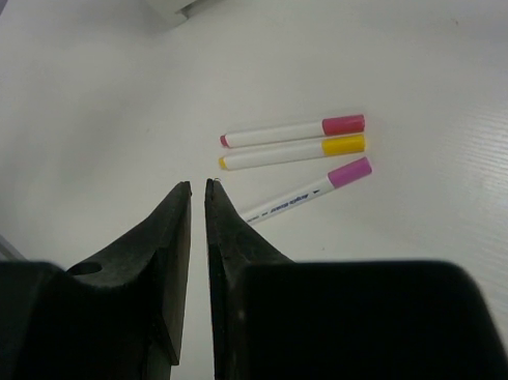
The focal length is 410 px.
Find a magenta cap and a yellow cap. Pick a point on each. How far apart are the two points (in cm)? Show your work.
Magenta cap: pixel (349, 173), depth ≈ 29.5 cm
Yellow cap: pixel (340, 145), depth ≈ 30.5 cm
Offset across the image ≈ 2.0 cm
Depth offset = 30.5 − 29.5 = 1.0 cm
Total distance = √(offset across the image² + depth offset²) = √(2.0² + 1.0²) = 2.2 cm
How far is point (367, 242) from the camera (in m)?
0.281
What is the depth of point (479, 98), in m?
0.273
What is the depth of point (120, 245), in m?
0.088
